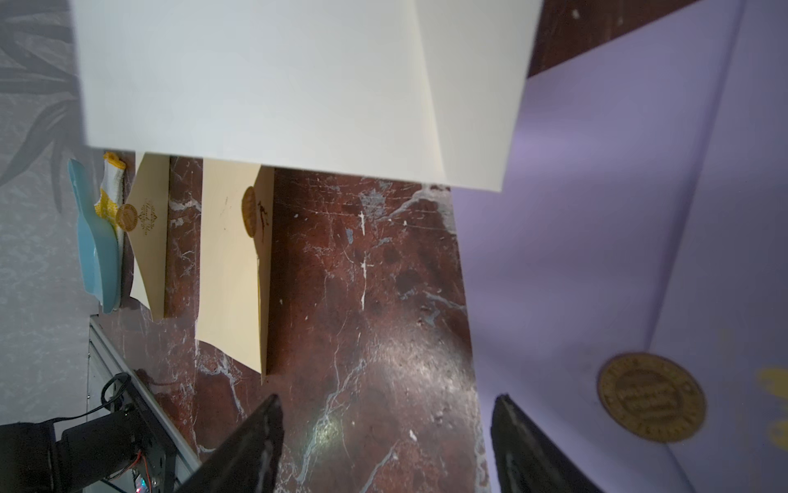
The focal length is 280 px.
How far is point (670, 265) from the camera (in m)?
0.086
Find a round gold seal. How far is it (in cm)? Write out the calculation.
Pixel: (652, 397)
Edges: (633, 433), (670, 360)
Size in pixels = √((670 - 633)² + (433 - 360)²) = 82 px
Real size ≈ 2.5 cm
Depth = focal length × real size / size in pixels = 280 × 2.5 / 82 = 8.5 cm
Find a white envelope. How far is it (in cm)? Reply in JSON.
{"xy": [332, 115], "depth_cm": 6.5}
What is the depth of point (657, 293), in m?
0.088
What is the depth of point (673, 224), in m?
0.086
